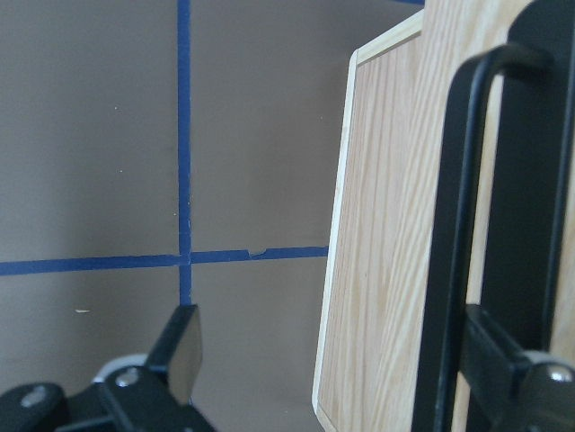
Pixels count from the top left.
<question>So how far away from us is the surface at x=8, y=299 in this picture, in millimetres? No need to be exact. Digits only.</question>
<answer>320</answer>
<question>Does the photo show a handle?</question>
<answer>yes</answer>
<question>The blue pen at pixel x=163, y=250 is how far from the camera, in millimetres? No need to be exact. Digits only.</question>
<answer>no blue pen in this image</answer>
